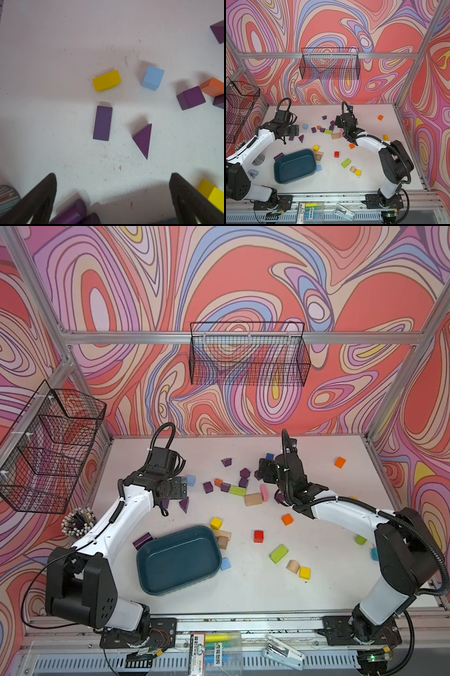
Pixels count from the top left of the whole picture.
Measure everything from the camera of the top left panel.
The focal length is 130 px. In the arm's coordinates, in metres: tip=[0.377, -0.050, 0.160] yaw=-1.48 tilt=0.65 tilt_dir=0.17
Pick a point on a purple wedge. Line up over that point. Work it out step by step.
Purple wedge: pixel (143, 139)
Going straight down, the gripper lands at: (117, 152)
Gap right in the image ≈ 0.044 m
Gap up in the image ≈ 0.023 m
Image right, in the arm's axes = (cos(yaw), sin(yaw)) = (cos(-1.48), sin(-1.48)) = (0.091, -0.996)
Image up, in the arm's axes = (-sin(yaw), cos(yaw)) = (0.996, 0.091)
Move = gap right · image right + gap up · image up = 0.044 · (0.091, -0.996) + 0.023 · (0.996, 0.091) = (0.027, -0.042) m
Goal = tip + move = (0.377, -0.050) + (0.027, -0.042) = (0.404, -0.092) m
Distance to move = √(0.027² + (-0.042)²) = 0.050 m
Lined up already (within 0.02 m)? 0.050 ≥ 0.02, so no
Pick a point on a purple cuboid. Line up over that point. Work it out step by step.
Purple cuboid: pixel (102, 123)
Going straight down, the gripper lands at: (117, 152)
Gap right in the image ≈ -0.029 m
Gap up in the image ≈ 0.050 m
Image right, in the arm's axes = (cos(yaw), sin(yaw)) = (cos(-1.48), sin(-1.48)) = (0.091, -0.996)
Image up, in the arm's axes = (-sin(yaw), cos(yaw)) = (0.996, 0.091)
Move = gap right · image right + gap up · image up = -0.029 · (0.091, -0.996) + 0.050 · (0.996, 0.091) = (0.047, 0.033) m
Goal = tip + move = (0.377, -0.050) + (0.047, 0.033) = (0.424, -0.017) m
Distance to move = √(0.047² + 0.033²) = 0.057 m
Lined up already (within 0.02 m)? 0.057 ≥ 0.02, so no
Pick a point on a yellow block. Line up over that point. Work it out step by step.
Yellow block: pixel (106, 80)
Going straight down, the gripper lands at: (117, 152)
Gap right in the image ≈ -0.019 m
Gap up in the image ≈ 0.128 m
Image right, in the arm's axes = (cos(yaw), sin(yaw)) = (cos(-1.48), sin(-1.48)) = (0.091, -0.996)
Image up, in the arm's axes = (-sin(yaw), cos(yaw)) = (0.996, 0.091)
Move = gap right · image right + gap up · image up = -0.019 · (0.091, -0.996) + 0.128 · (0.996, 0.091) = (0.126, 0.031) m
Goal = tip + move = (0.377, -0.050) + (0.126, 0.031) = (0.503, -0.019) m
Distance to move = √(0.126² + 0.031²) = 0.130 m
Lined up already (within 0.02 m)? 0.130 ≥ 0.02, so no
